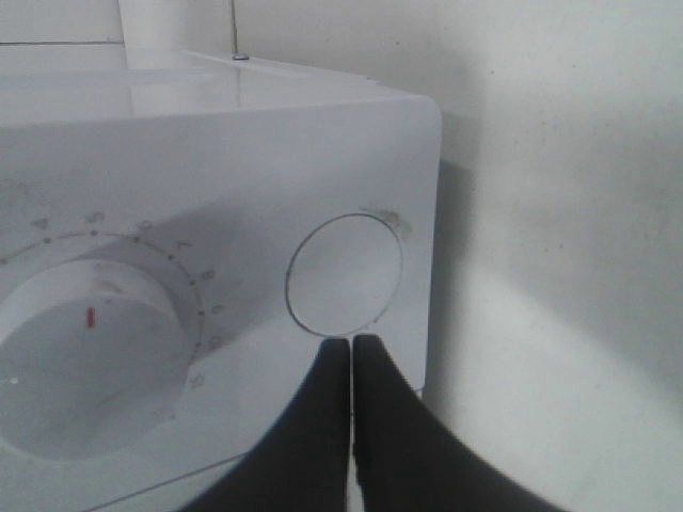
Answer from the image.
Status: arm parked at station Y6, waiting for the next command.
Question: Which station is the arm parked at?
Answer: Station Y6

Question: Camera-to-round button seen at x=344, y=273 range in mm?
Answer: 142

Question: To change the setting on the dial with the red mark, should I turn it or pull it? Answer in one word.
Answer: Turn

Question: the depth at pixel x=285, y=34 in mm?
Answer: 271

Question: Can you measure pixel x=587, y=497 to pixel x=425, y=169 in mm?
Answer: 91

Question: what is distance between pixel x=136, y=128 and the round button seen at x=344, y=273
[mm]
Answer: 63

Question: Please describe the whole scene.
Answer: A white appliance with rounded edges stands against a plain pale surface, with a large dial and a flat round button on its front. The dial has a small red line and is ringed by faint markings. Dark gripper fingers reach in from the bottom of the view.

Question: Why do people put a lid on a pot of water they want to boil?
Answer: The lid keeps heat in, so the water boils sooner.

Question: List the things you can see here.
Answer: White appliance, dial, round button, dark gripper fingers

